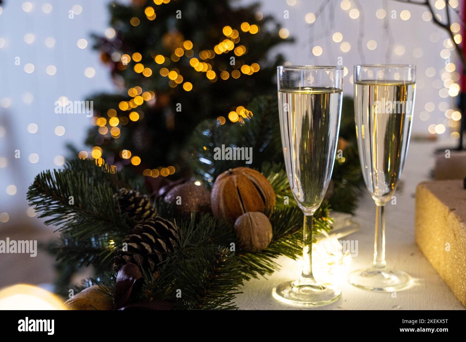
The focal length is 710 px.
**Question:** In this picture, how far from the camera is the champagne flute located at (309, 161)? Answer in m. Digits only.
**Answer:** 0.654

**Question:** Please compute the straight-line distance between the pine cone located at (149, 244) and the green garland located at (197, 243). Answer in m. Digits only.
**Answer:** 0.047

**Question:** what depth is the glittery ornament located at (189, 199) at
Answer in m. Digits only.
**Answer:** 0.743

